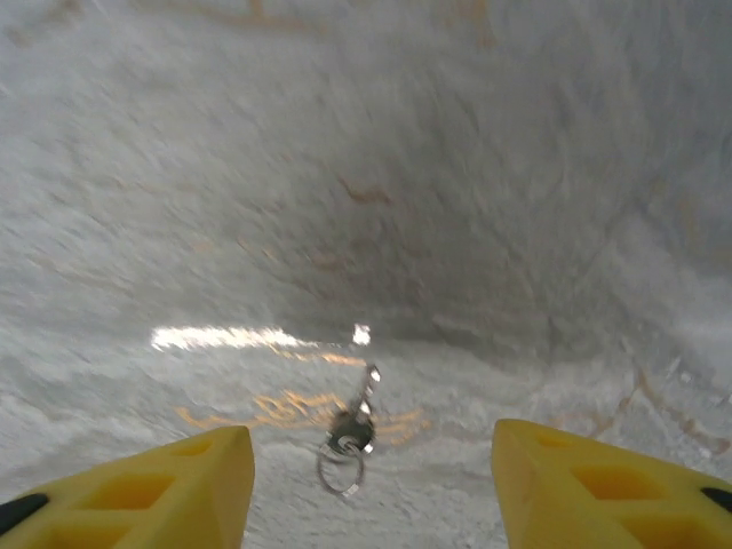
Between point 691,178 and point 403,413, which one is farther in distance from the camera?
point 403,413

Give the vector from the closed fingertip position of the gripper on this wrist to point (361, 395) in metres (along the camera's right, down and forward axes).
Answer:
(-0.003, 0.000, 0.037)

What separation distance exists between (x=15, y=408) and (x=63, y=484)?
0.337 ft

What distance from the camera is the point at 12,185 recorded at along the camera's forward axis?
12.3cm

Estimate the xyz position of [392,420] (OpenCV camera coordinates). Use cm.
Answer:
(0.7, 4.3, 13.1)

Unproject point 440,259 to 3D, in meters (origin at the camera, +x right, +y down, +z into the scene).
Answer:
(0.019, -0.004, 0.117)

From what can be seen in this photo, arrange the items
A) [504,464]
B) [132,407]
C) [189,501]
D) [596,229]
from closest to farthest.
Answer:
1. [189,501]
2. [504,464]
3. [596,229]
4. [132,407]

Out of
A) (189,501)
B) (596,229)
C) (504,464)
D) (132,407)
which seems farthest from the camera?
(132,407)

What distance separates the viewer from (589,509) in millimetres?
59

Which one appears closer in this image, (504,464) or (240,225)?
(504,464)

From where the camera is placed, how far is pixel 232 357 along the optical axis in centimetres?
13.1

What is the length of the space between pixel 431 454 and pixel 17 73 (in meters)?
0.153

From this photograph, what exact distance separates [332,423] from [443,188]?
76 mm

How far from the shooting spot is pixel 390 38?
10.3cm

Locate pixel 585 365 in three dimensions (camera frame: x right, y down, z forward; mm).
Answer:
(59, 25, 121)

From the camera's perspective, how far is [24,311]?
0.439ft

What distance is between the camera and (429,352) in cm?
12.4

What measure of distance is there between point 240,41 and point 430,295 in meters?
0.079

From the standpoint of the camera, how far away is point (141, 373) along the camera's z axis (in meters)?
0.136

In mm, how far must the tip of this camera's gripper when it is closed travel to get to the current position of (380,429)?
41

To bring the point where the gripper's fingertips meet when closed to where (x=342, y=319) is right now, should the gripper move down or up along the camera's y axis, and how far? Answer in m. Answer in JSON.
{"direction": "up", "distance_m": 0.023}

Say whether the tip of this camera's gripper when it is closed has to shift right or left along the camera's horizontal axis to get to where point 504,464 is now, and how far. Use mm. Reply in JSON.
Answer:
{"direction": "right", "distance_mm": 26}

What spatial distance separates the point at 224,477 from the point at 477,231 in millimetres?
79

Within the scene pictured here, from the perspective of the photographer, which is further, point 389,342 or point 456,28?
point 389,342

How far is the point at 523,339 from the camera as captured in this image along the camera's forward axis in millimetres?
120

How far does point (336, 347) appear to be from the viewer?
12.7 centimetres

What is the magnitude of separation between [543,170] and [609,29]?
0.033 metres
